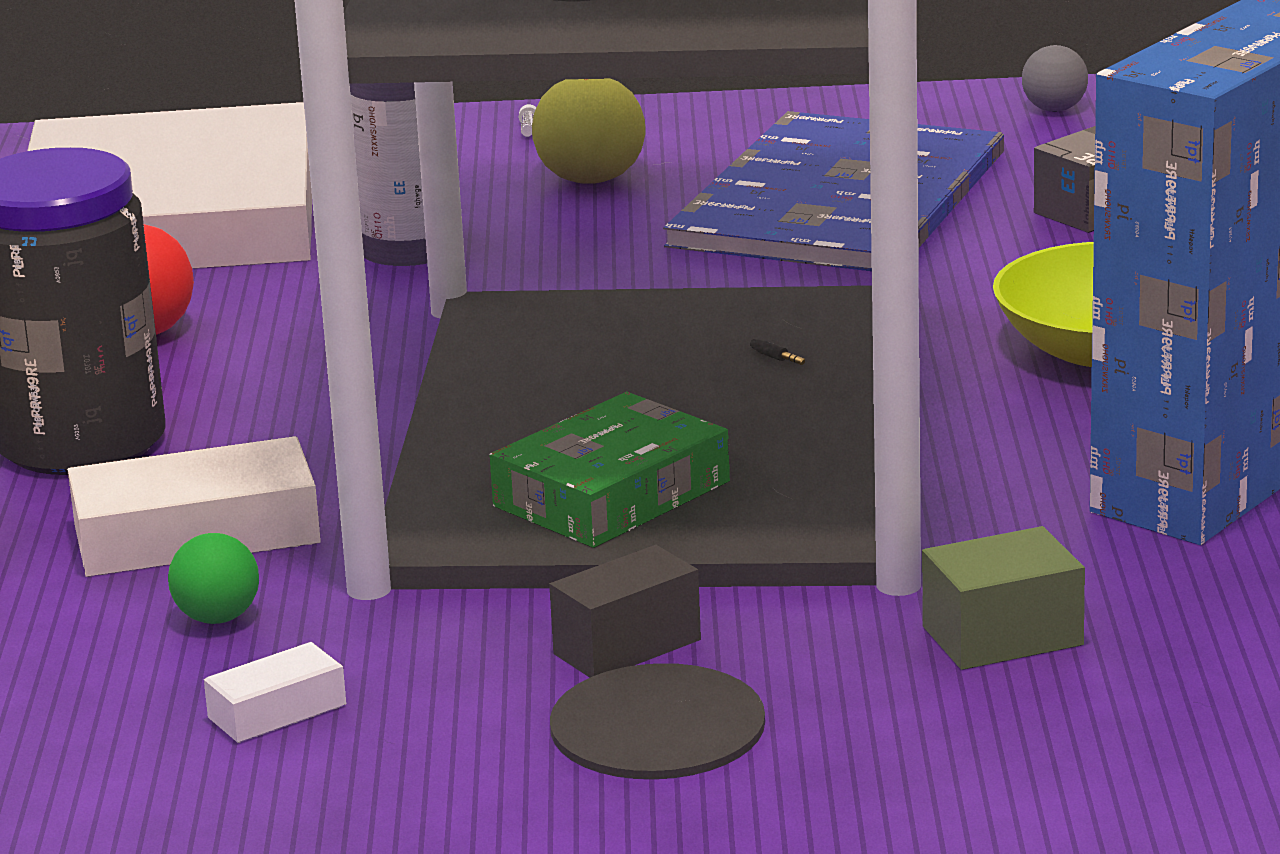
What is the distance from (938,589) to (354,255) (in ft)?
0.94

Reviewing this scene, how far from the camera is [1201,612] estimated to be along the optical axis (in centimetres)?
146.6

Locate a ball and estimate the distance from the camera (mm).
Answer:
[1054,78], 2023 mm

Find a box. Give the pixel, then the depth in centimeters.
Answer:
(609, 468), 153.0 centimeters

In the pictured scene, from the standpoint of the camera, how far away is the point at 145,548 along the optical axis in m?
1.54

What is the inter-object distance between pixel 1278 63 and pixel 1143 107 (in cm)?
6.5

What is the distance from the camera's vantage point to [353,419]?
147.2cm

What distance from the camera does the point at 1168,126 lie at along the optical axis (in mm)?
1453

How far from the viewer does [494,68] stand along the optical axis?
1411 mm

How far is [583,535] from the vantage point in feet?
4.99

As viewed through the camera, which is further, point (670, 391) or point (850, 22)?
point (670, 391)

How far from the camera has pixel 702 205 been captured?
74.77 inches

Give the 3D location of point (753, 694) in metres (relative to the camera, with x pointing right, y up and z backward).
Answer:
(0.047, -0.111, -1.409)

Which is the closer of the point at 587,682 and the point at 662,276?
the point at 587,682

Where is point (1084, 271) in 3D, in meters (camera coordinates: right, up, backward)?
(0.231, 0.081, -1.763)

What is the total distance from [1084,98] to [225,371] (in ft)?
1.99

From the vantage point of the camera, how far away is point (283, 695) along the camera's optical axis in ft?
4.60

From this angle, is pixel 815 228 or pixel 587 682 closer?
pixel 587 682

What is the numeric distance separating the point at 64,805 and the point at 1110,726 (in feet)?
1.39
